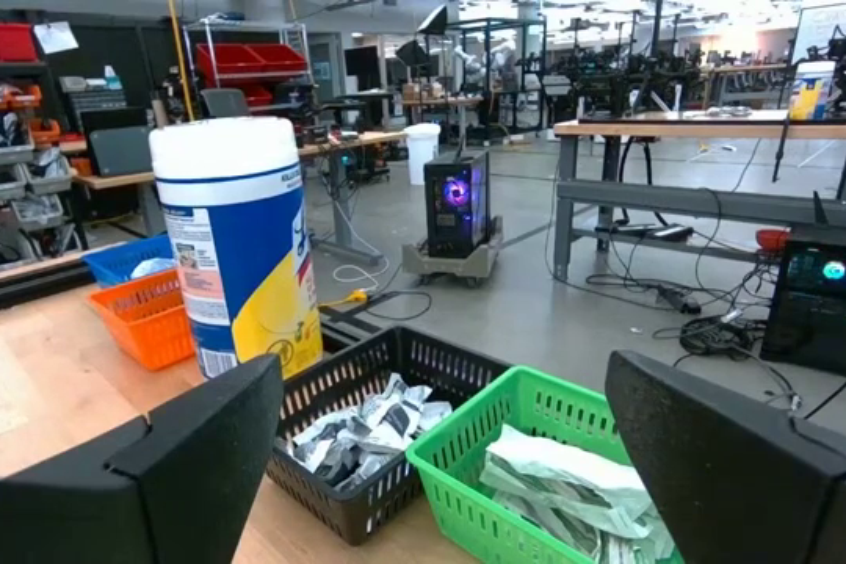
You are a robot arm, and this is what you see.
Query: Is the orange bin at pixel (157, 328) left or right of the gripper, and by how much?
Result: Left: 218 mm.
Query: right shift needed to reach the green bin at pixel (550, 408)?
Result: Yes.
Query: Depth estimate for the orange bin at pixel (157, 328), please.
Result: About 441 mm.
Query: Estimate how much forward motion is left before the fingertips draw even with the green bin at pixel (550, 408).
Result: About 173 mm.
